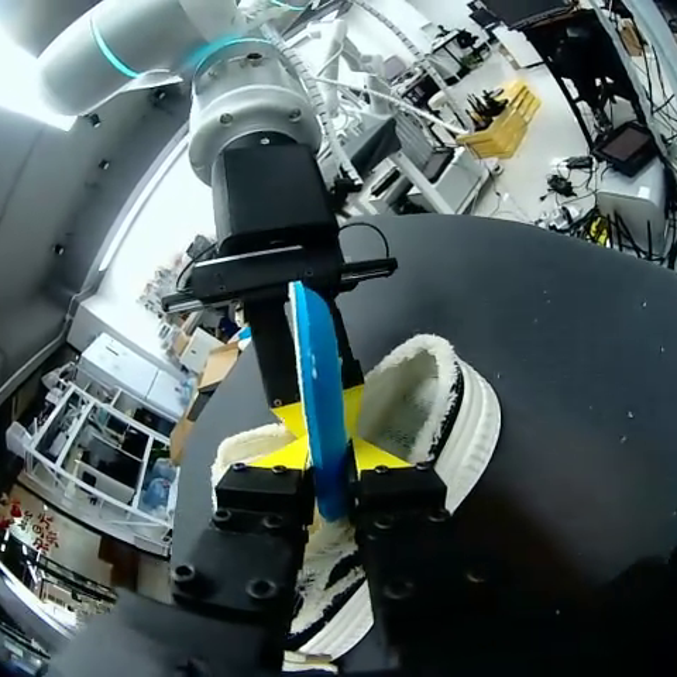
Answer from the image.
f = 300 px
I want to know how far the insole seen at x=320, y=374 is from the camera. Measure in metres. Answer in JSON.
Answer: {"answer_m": 0.094}
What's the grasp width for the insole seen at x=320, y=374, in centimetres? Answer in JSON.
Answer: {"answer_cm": 1.3}
